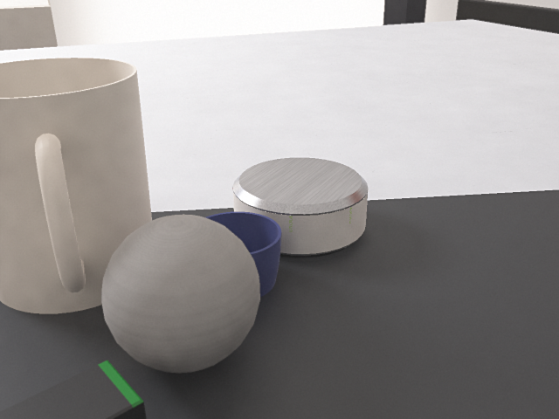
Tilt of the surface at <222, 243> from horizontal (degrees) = 37
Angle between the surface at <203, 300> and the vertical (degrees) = 27
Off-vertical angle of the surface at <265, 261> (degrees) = 4
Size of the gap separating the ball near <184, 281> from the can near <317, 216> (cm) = 5.9
